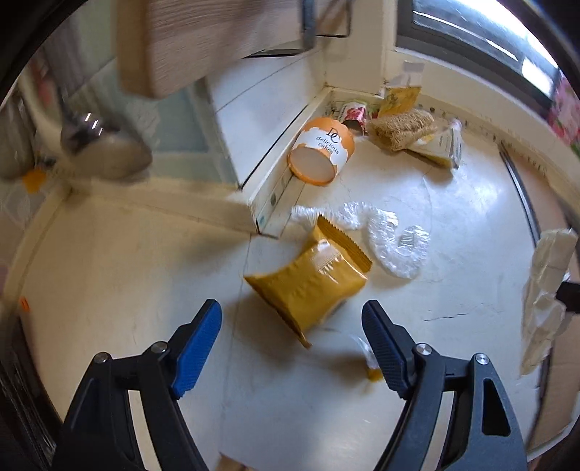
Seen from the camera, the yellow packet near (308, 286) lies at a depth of 139 mm.
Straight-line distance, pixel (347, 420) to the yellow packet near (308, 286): 101 mm.
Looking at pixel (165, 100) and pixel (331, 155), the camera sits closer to pixel (165, 100).
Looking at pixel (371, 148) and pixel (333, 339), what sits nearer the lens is pixel (333, 339).
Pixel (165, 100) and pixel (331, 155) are 144 mm apart.
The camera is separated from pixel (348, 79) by 268 mm.
